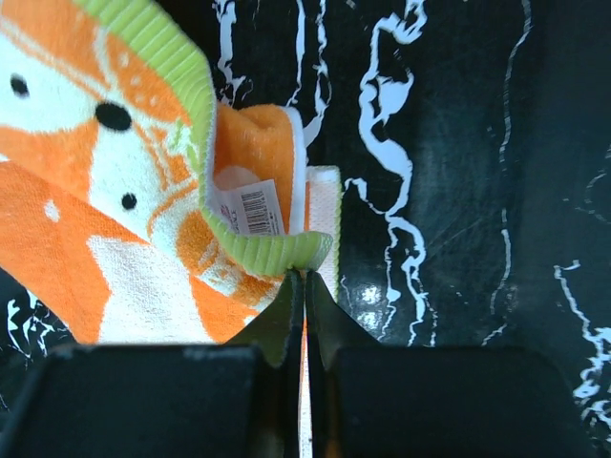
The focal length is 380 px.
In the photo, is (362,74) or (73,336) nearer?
(362,74)

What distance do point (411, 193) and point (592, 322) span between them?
0.112 m

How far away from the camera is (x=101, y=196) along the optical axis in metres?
0.153

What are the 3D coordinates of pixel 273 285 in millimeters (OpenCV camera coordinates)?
(-14, 21, 151)

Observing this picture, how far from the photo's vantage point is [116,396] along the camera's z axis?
0.031m

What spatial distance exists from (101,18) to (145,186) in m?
0.058

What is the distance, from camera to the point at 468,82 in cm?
16.5

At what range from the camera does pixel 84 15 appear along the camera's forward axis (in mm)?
118

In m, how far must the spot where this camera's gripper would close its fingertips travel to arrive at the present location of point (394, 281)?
0.063

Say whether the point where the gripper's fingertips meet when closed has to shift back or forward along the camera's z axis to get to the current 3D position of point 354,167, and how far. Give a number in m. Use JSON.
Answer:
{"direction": "forward", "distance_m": 0.031}

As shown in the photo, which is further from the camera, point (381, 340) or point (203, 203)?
point (381, 340)

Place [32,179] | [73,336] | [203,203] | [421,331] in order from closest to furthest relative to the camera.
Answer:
[203,203] → [32,179] → [421,331] → [73,336]

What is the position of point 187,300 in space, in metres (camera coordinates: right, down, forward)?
(-0.062, 0.034, 0.189)

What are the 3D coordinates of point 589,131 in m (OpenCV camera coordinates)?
(0.124, -0.045, 0.163)

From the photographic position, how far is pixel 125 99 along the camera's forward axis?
0.437 ft

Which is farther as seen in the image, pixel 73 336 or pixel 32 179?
pixel 73 336

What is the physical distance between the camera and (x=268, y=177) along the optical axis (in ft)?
0.510

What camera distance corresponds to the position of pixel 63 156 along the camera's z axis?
0.481 ft

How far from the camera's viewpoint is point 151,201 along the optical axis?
0.491 ft

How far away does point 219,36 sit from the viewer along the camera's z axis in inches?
6.84

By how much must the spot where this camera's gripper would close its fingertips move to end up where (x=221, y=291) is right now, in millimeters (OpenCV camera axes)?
(-38, 7, 18)

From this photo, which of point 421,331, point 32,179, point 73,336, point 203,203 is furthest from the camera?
point 73,336

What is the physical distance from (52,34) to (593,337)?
26.4 cm

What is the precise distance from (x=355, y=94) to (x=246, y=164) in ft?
0.200

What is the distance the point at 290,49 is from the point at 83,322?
0.589 ft

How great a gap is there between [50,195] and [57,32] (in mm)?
74

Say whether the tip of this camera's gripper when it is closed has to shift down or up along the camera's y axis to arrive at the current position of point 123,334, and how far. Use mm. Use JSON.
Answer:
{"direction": "down", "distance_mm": 37}
